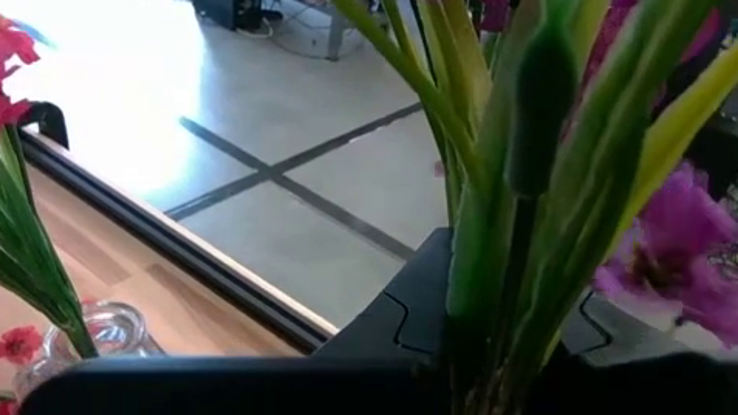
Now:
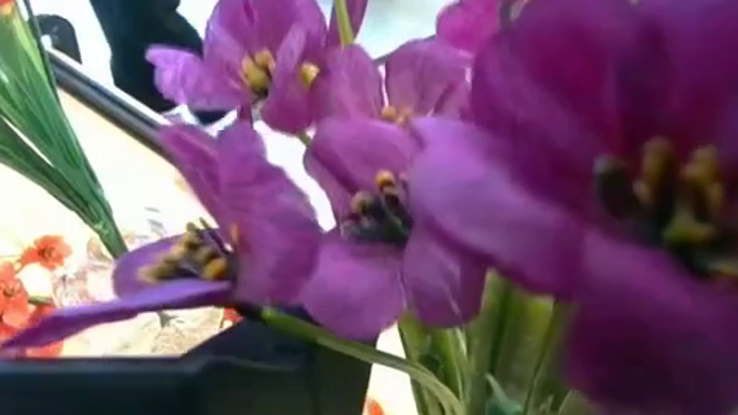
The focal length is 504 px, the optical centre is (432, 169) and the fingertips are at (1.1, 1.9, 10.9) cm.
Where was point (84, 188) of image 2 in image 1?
[53, 289]
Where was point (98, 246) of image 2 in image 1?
[65, 344]
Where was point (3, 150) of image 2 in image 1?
out of view
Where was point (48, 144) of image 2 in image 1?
[20, 249]
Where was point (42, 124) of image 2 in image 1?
[16, 231]
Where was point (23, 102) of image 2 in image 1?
[0, 212]
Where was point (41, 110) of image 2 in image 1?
[16, 219]
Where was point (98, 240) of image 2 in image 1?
[65, 338]
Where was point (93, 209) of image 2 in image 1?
[62, 309]
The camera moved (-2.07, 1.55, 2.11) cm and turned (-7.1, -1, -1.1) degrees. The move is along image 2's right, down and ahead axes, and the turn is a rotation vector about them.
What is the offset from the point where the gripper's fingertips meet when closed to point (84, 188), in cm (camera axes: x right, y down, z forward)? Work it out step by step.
In image 1: (53, 289)
Lens distortion: small
Corrected for the turn = (53, 289) rotated by (7.1, 1, 1.1) degrees = (72, 217)
Shift in y = 217 - 188 = 29 px
Pixels from centre = 217 - 169 = 48 px
Depth = (focal length · move down - pixels from centre · move ahead) / shift = (504 · 1.55 - 48 · 2.11) / 29 = (781.2 - 101.28) / 29 = 679.92 / 29 = 23.4 cm
Right of the camera ≈ -16.4 cm
Down from the camera ≈ 0.9 cm
From the fingertips = (right, down, depth) - fingertips = (-16.4, 0.9, 23.4) - (1.1, 1.9, 10.9) = (-17.5, -1.0, 12.5) cm
Would the fingertips close on that exact spot? no
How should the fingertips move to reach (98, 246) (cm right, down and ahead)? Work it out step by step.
In image 1: (65, 344)
Lens distortion: small
Corrected for the turn = (65, 344) rotated by (7.1, 1, 1.1) degrees = (88, 268)
Shift in y = 268 - 246 = 22 px
Pixels from centre = 268 - 169 = 99 px
Depth = (focal length · move down - pixels from centre · move ahead) / shift = (504 · 1.55 - 99 · 2.11) / 22 = (781.2 - 208.89) / 22 = 572.31 / 22 = 26.0 cm
Right of the camera ≈ -17.5 cm
Down from the camera ≈ 4.1 cm
From the fingertips = (right, down, depth) - fingertips = (-17.5, 4.1, 26.0) - (1.1, 1.9, 10.9) = (-18.6, 2.2, 15.1) cm
Would the fingertips close on that exact spot? no
